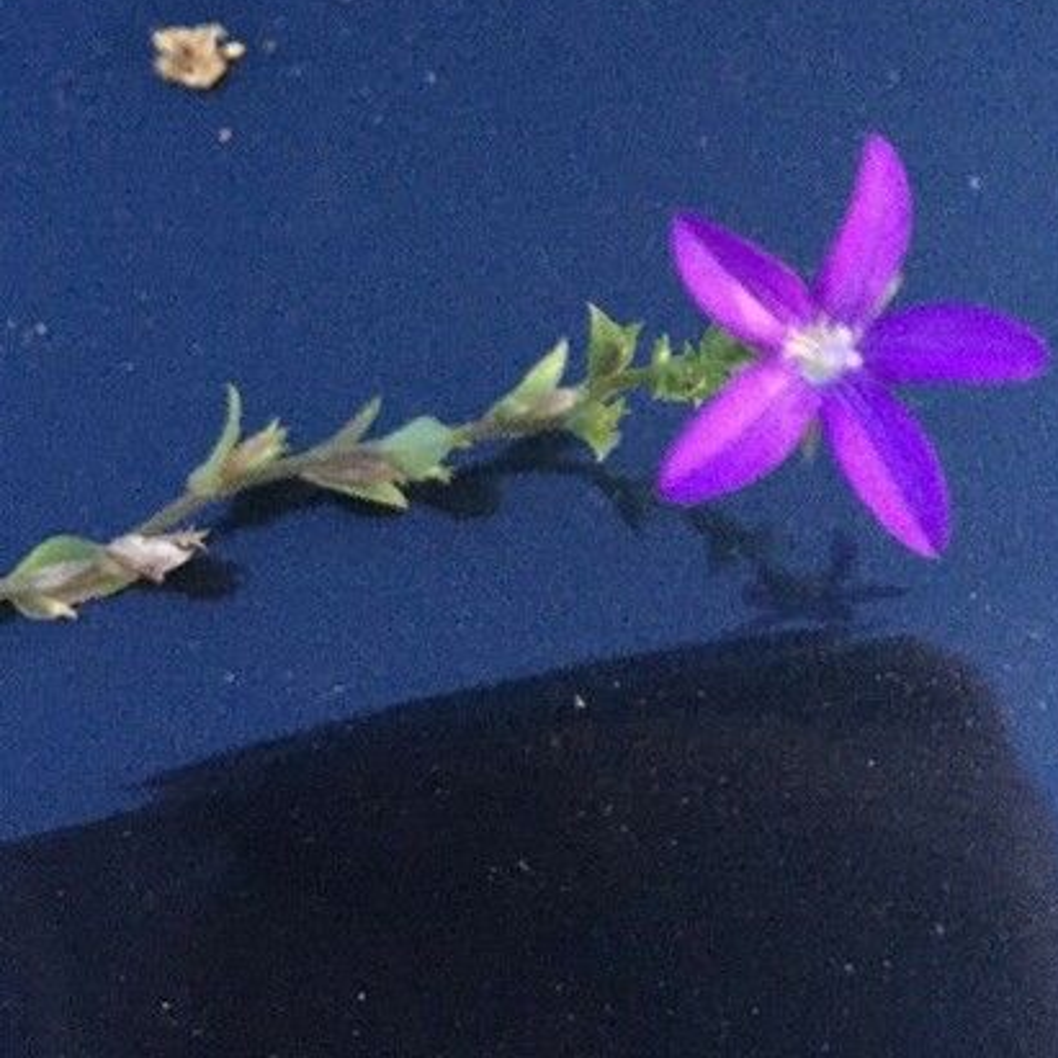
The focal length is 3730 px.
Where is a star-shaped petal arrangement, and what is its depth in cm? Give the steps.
Location: (835, 359)
Opposite edges: (691, 214), (938, 549)
Apparent size = sqrt((938 - 691)^2 + (549 - 214)^2) = 416 px
True size ≈ 1.9 cm
Distance = focal length * true size / apparent size = 3730 * 1.9 / 416 = 17.0 cm
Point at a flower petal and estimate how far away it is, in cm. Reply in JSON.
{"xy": [868, 238], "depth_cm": 16.7}
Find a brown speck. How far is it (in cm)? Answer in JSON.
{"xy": [194, 55], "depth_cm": 18.2}
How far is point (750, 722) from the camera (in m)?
0.181
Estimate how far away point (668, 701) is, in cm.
18.1
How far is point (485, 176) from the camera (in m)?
0.184
